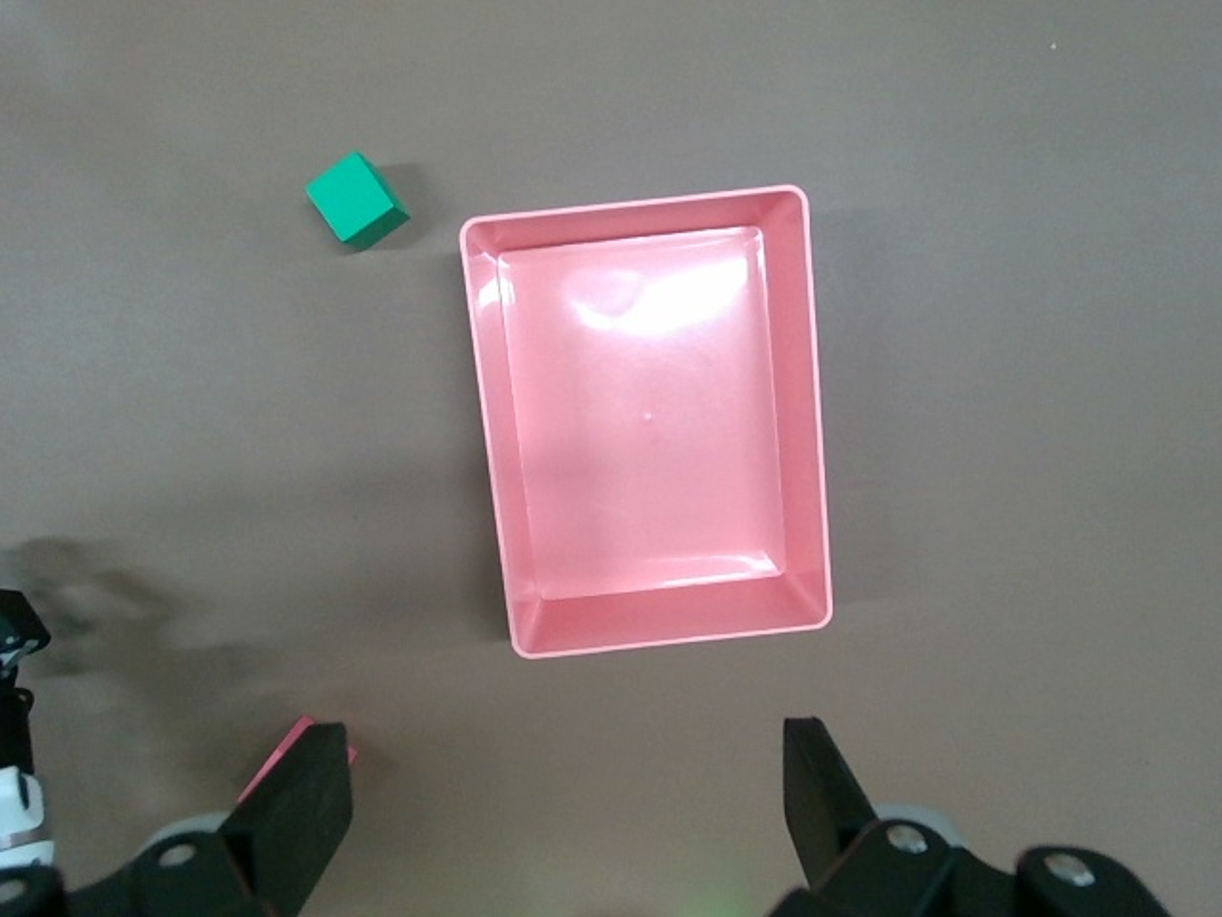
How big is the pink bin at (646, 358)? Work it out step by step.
True size: about 32.5 cm
Edge pixels: (632, 203), (676, 640)
Size in the image = sqrt((676 - 632)^2 + (640 - 203)^2) = 439 px
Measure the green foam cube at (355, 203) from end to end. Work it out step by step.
True size: about 5.3 cm
Edge pixels: (327, 223), (385, 182)
Size in the image = sqrt((385 - 327)^2 + (223 - 182)^2) = 71 px
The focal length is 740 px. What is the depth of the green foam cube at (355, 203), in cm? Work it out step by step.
Distance from the camera = focal length * true size / size in the image = 740 * 5.3 / 71 = 55.2 cm
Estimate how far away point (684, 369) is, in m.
0.62
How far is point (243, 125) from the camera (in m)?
0.58
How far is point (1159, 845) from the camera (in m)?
0.70
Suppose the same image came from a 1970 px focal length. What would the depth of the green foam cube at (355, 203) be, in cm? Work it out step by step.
Distance from the camera = focal length * true size / size in the image = 1970 * 5.3 / 71 = 147.1 cm
